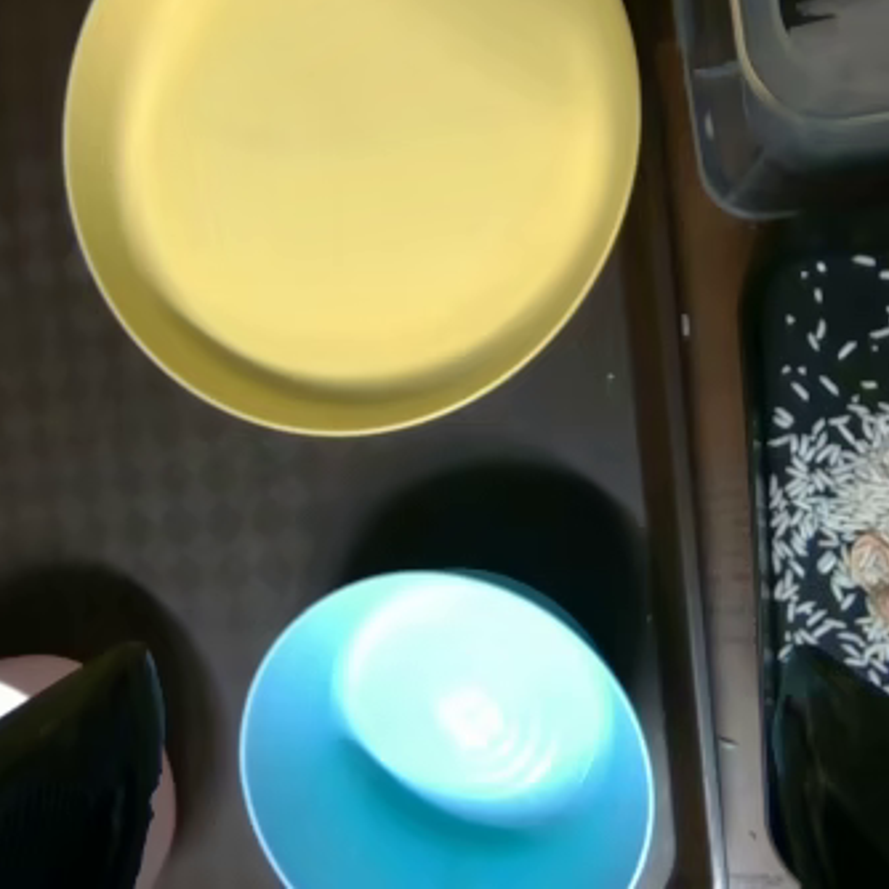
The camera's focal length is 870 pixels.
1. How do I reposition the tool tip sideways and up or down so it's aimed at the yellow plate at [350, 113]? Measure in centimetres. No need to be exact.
Aiming the tool tip at the yellow plate without moving forward requires 4 centimeters to the left and 4 centimeters up.
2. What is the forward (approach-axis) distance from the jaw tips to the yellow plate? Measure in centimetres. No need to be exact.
Only counting the approach direction, the yellow plate is forward of the fingertip plane by 22 centimeters.
